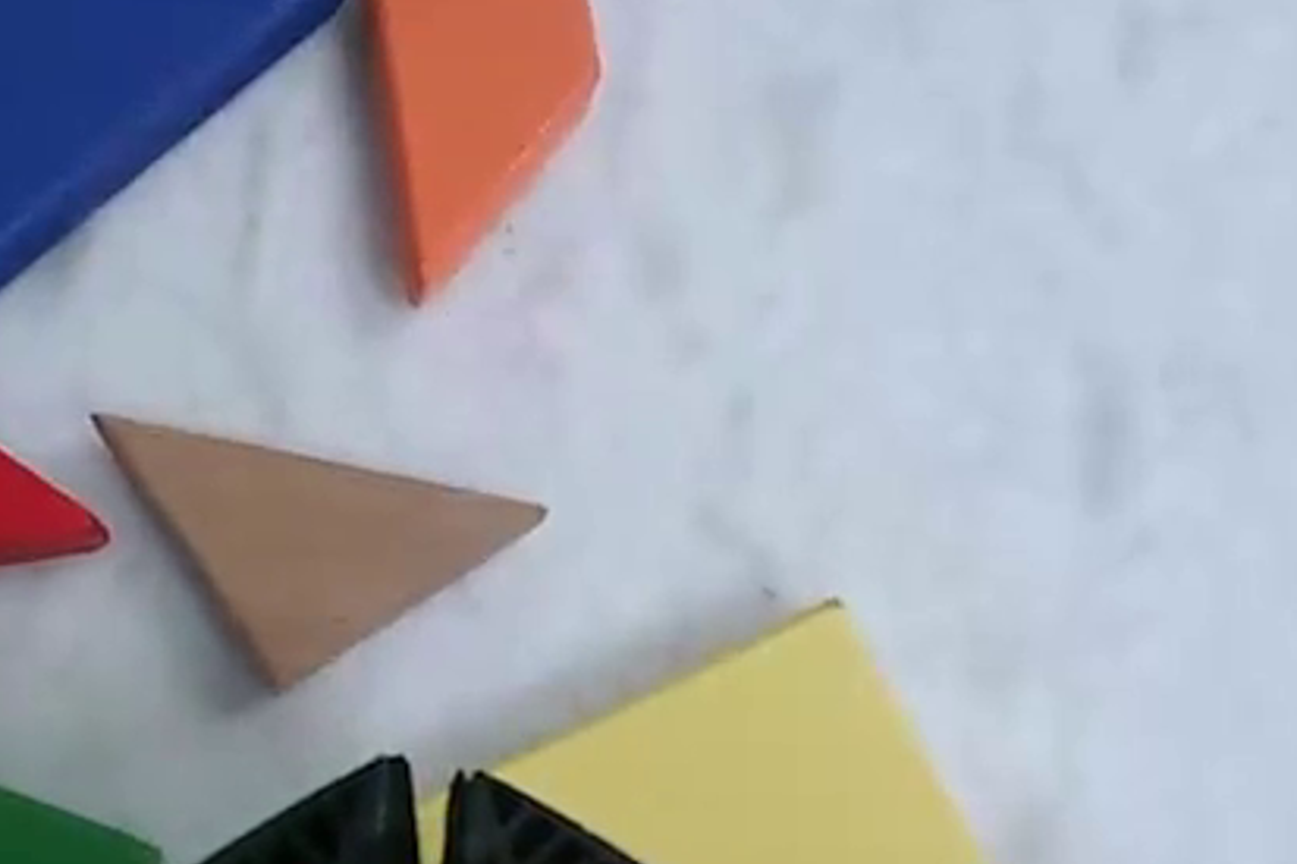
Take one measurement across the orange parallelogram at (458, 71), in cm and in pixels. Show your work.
Real size ≈ 2.6 cm
Edge pixels: (375, 85), (598, 49)
Size in the image = √((598 − 375)² + (85 − 49)²) = 226 px
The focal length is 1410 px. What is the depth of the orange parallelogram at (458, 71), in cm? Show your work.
Depth = focal length × real size ÷ size in the image = 1410 × 2.6 ÷ 226 = 16.2 cm
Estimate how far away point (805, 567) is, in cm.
15.9
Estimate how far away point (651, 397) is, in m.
0.16
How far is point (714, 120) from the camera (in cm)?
17.0
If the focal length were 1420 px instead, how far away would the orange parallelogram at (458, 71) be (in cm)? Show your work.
Depth = focal length × real size ÷ size in the image = 1420 × 2.6 ÷ 226 = 16.3 cm
